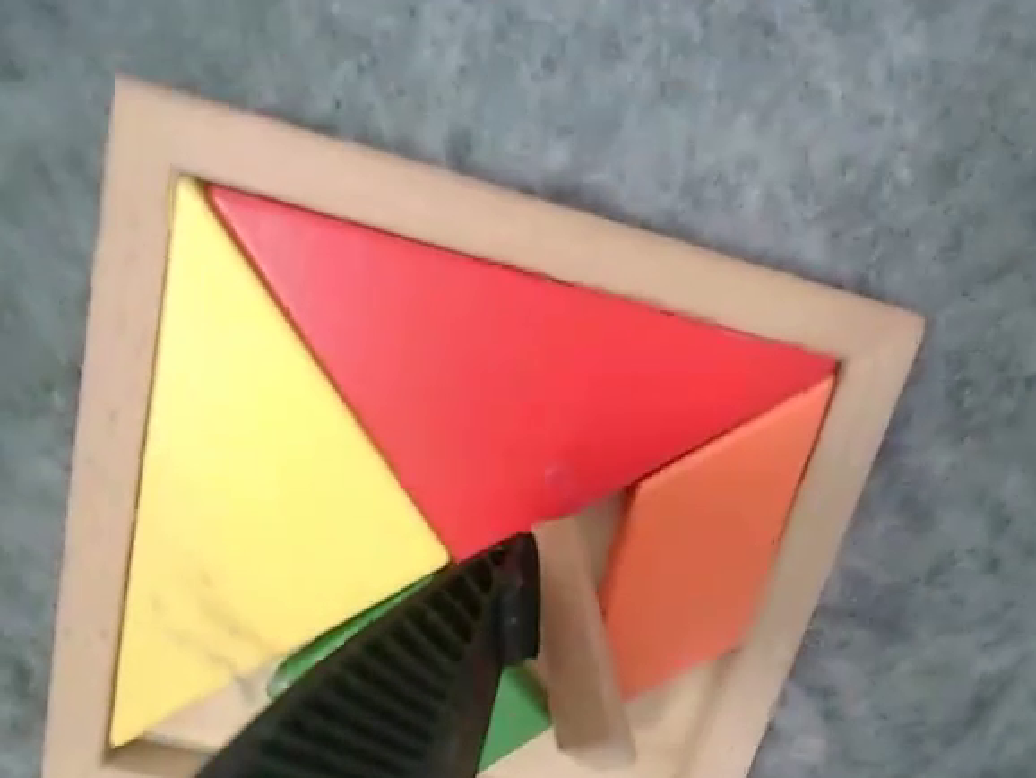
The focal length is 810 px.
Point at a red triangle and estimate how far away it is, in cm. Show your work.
Location: (515, 395)
Endpoints: (446, 546), (523, 273)
Span in pixels = √((523 − 446)² + (546 − 273)²) = 284 px
Real span ≈ 4.6 cm
Depth = focal length × real span / span in pixels = 810 × 4.6 / 284 = 13.1 cm
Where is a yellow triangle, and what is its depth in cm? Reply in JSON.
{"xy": [276, 527], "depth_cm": 12.9}
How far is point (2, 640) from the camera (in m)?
0.141
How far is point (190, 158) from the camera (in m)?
0.114
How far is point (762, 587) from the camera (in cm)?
13.7
